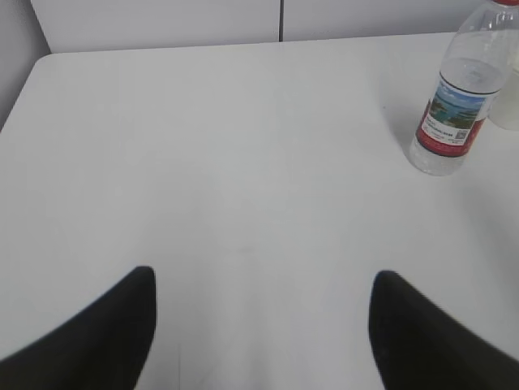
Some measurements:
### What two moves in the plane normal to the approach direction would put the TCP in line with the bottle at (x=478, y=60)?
20.0 centimetres to the right / 4.4 centimetres up

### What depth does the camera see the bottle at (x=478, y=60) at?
About 37.4 centimetres

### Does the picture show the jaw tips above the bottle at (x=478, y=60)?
No

